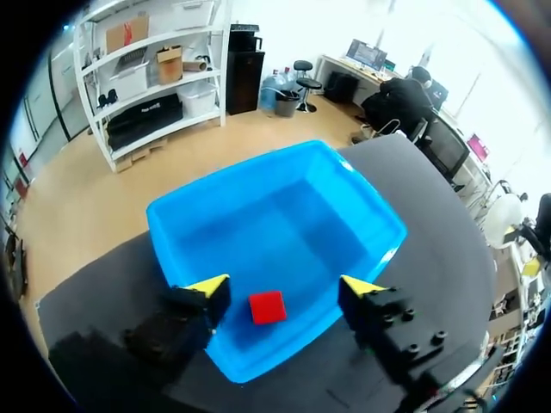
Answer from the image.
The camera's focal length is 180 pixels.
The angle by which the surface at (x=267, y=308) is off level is 2 deg.
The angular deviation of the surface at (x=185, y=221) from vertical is 4 deg.
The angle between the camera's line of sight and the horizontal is 55 deg.
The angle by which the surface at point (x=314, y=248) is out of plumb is 90 deg.
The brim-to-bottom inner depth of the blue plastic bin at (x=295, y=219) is 7 cm.
